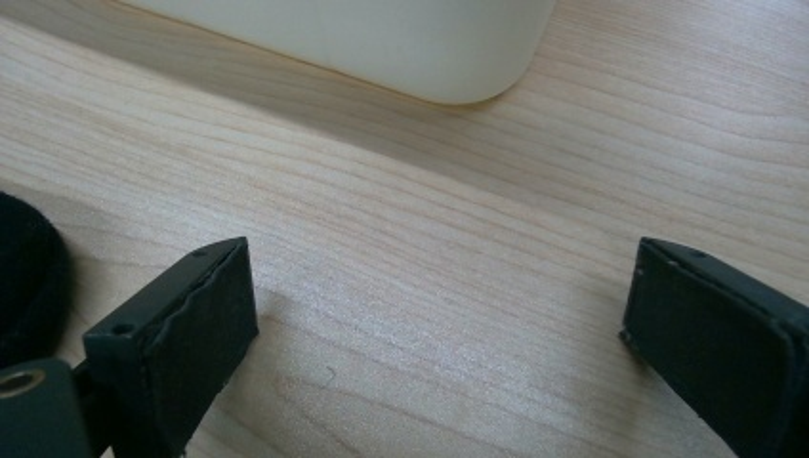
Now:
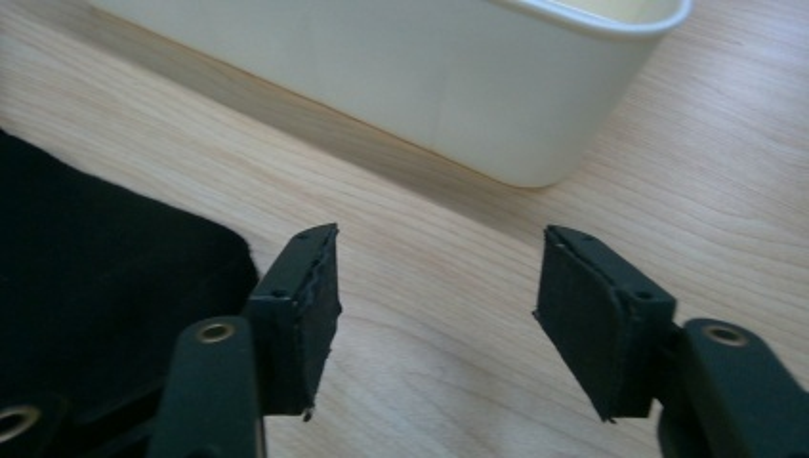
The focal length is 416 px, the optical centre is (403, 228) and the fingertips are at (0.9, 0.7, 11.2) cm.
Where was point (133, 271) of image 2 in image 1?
out of view
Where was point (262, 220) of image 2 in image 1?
[99, 185]
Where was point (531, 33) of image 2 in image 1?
out of view
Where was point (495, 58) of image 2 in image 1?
out of view
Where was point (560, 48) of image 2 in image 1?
out of view
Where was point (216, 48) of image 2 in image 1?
out of view
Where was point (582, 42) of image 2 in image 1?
out of view
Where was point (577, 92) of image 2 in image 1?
out of view
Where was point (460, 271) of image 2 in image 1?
[366, 229]
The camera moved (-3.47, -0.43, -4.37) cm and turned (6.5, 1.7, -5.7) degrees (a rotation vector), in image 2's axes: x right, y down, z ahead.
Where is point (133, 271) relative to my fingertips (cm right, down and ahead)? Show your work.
Match in image 1: out of view, so can't triangulate
Depth by eye ≈ 14.2 cm
Right of the camera = (x - centre x) × depth / focal length = (133 - 403) × 14.2 / 416 = -9.2 cm
Down from the camera = (y - centre y) × depth / focal length = (271 - 228) × 14.2 / 416 = 1.5 cm
Offset = (right, down, depth) - fingertips = (-9.2, 1.5, 14.2) - (0.9, 0.7, 11.2) = (-10.1, 0.8, 3.0) cm
If I closed now, would that point be between the fingertips? no
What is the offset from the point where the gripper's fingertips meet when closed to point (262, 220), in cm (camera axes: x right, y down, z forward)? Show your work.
Match in image 1: (99, 185)
Lens distortion: small
Corrected for the turn = (99, 185) rotated by (-6.5, -1.7, 5.7) degrees = (86, 201)
Disparity in x = 86 - 262 = -176 px
Pixels from centre = 86 - 403 = -317 px
Depth = (focal length × move right - pixels from centre × move ahead) / disparity = (416 × (-3.47) - (-317) × (-4.37)) / (-176) = (-1443.52 - 1385.29) / (-176) = -2828.81 / (-176) = 16.1 cm
Right of the camera = (x - centre x) × depth / focal length = (262 - 403) × 16.1 / 416 = -5.5 cm
Down from the camera = (y - centre y) × depth / focal length = (220 - 228) × 16.1 / 416 = -0.3 cm
Offset = (right, down, depth) - fingertips = (-5.5, -0.3, 16.1) - (0.9, 0.7, 11.2) = (-6.4, -1.0, 4.9) cm
If I closed now, would that point be between the fingertips? no
